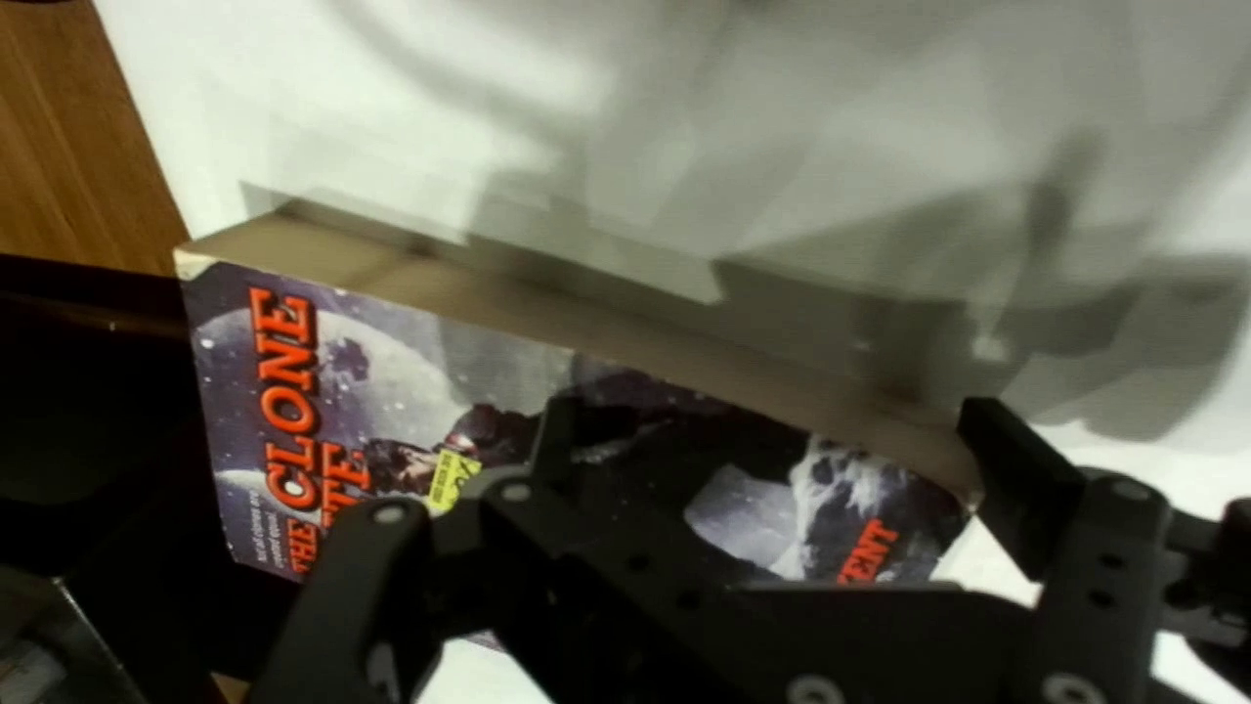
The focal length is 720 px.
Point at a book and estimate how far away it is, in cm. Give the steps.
Position in the image: (388, 360)
Endpoints: (202, 396), (862, 400)
Size in pixels = sqrt((862 - 202)**2 + (400 - 396)**2) = 660 px
Actual size ~ 15.7 cm
Distance = focal length * actual size / size in pixels = 720 * 15.7 / 660 = 17.1 cm
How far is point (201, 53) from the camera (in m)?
0.163
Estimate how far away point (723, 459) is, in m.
0.159
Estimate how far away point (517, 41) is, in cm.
14.5
